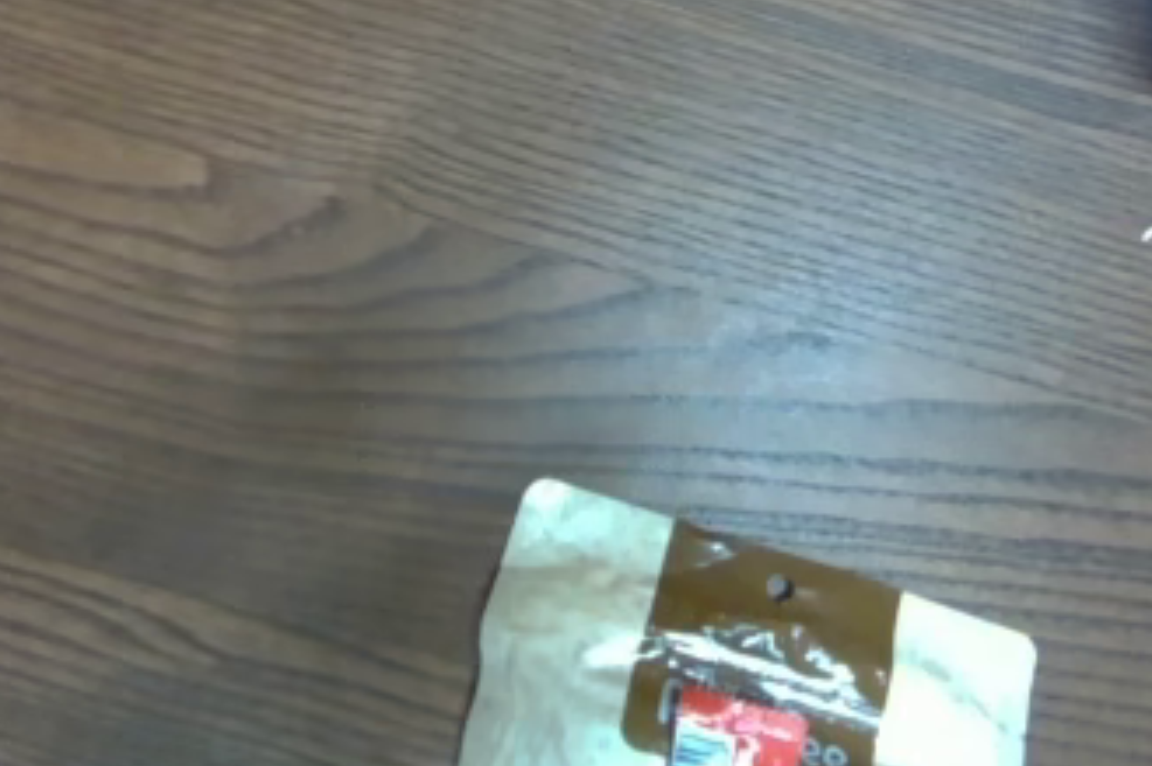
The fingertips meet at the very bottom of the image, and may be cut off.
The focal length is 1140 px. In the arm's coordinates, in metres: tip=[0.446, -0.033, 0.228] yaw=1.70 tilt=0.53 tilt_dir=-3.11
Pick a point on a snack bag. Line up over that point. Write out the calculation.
Snack bag: pixel (646, 606)
Spot straight below the gripper: (527, 520)
Offset right in the image ≈ 0.033 m
Offset up in the image ≈ -0.022 m
Image right, in the arm's axes = (cos(yaw), sin(yaw)) = (cos(1.70), sin(1.70)) = (-0.129, 0.992)
Image up, in the arm's axes = (-sin(yaw), cos(yaw)) = (-0.992, -0.129)
Move = offset right × image right + offset up × image up = 0.033 × (-0.129, 0.992) + (-0.022) × (-0.992, -0.129) = (0.018, 0.036) m
Goal = tip + move = (0.446, -0.033) + (0.018, 0.036) = (0.464, 0.003) m
Distance to move = √(0.018² + 0.036²) = 0.040 m
Lined up already (within 0.02 m)? 0.040 ≥ 0.02, so no
